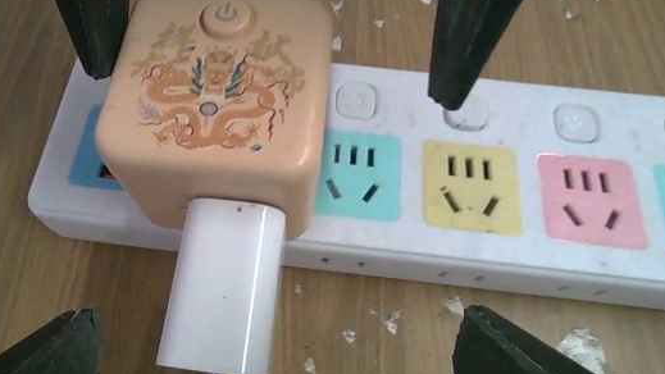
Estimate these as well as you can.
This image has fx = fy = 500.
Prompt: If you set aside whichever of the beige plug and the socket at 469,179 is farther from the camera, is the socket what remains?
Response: No.

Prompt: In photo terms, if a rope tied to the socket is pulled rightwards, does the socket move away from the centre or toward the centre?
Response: Away from the centre.

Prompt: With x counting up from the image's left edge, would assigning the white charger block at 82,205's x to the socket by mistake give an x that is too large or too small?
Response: Too small.

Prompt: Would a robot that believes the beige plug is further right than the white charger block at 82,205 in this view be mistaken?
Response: No.

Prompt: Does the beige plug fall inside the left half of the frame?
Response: Yes.

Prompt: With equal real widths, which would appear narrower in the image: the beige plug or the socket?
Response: The socket.

